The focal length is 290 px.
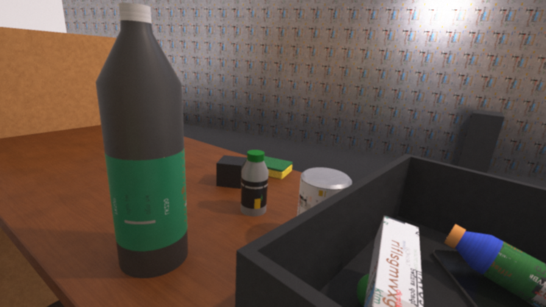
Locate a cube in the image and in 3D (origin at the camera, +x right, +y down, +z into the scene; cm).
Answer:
(230, 171), at (-9.0, 3.8, 60.3)

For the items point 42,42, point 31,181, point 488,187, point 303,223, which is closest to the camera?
point 303,223

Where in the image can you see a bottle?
(254, 184)

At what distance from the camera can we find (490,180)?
0.429 metres

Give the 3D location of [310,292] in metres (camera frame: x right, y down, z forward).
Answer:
(0.025, 0.093, 0.192)

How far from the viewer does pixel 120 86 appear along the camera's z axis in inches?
11.12

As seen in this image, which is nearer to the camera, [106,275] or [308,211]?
[308,211]

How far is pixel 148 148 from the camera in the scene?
307 millimetres

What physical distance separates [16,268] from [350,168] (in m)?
2.307

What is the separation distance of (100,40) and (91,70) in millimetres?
110

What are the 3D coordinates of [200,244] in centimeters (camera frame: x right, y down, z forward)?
(-10.8, 13.5, 42.5)

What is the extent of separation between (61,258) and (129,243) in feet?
0.394

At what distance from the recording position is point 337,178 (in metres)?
0.412

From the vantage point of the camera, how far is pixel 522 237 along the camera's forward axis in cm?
41.7

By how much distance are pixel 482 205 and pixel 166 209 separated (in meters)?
0.460

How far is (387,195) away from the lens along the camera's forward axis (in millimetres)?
456

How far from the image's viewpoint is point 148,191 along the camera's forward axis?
322mm

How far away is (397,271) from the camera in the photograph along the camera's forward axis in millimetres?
275

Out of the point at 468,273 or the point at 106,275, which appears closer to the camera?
the point at 106,275
